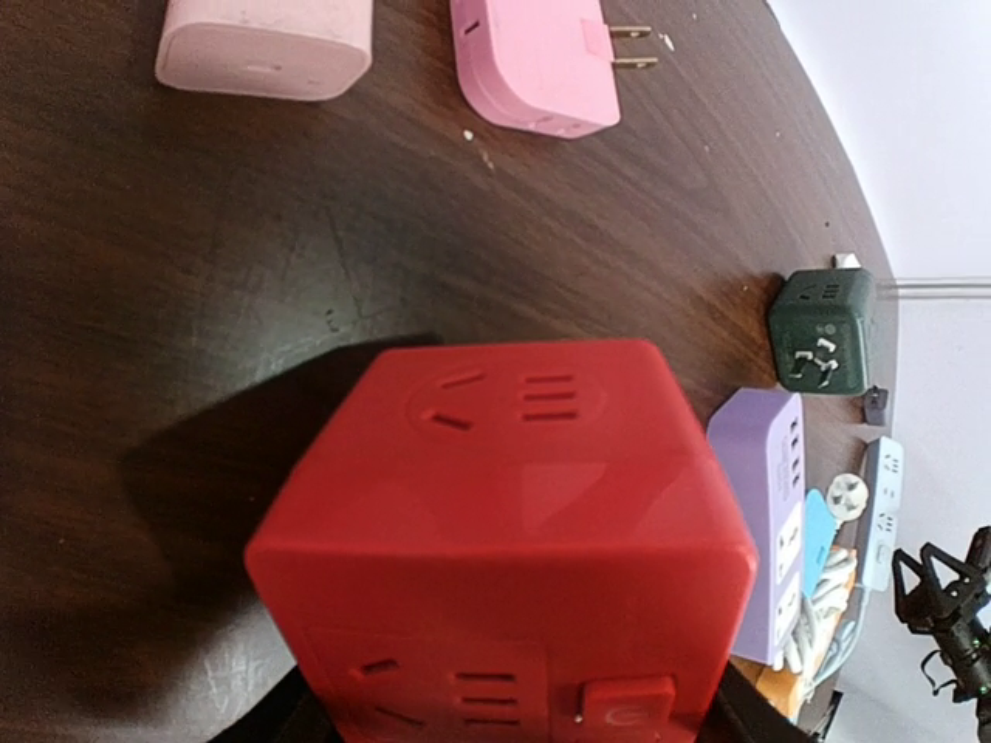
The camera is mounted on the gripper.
Determine whether the purple power strip at (759, 429) is positioned to the right of the gripper in the frame.
A) Yes B) No

A

Compute the distance along the gripper's forward axis from the finger tips to the purple power strip at (759, 429).
A) 80 mm B) 119 mm

B

